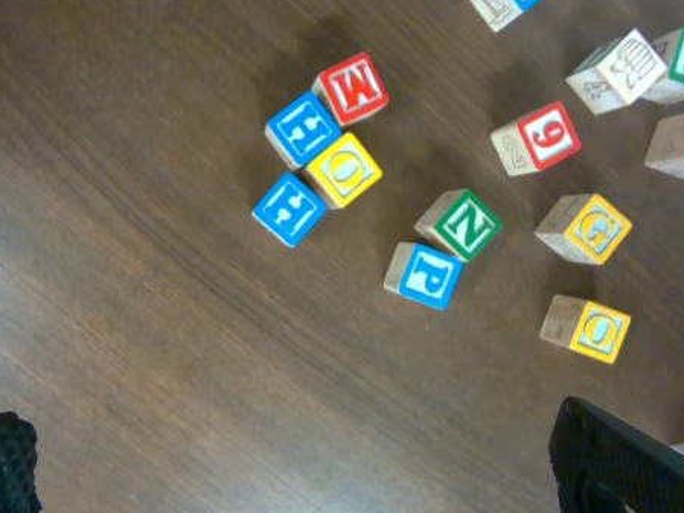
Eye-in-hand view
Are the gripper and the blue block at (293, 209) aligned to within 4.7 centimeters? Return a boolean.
true

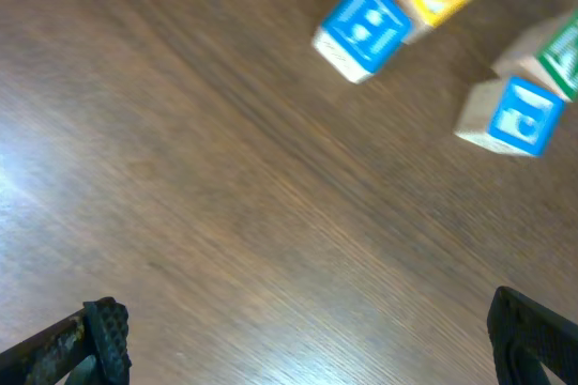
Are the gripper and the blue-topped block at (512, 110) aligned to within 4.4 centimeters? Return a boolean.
false

